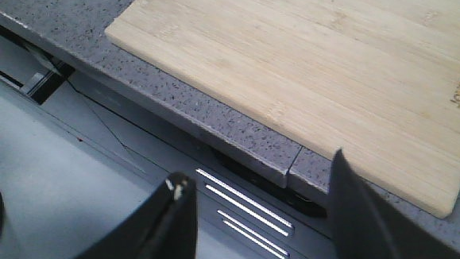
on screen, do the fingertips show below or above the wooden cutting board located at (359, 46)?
below
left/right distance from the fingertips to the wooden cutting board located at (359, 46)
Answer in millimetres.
right: 91mm
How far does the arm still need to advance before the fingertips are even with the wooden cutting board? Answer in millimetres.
roughly 243mm
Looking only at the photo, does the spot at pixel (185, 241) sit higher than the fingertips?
no
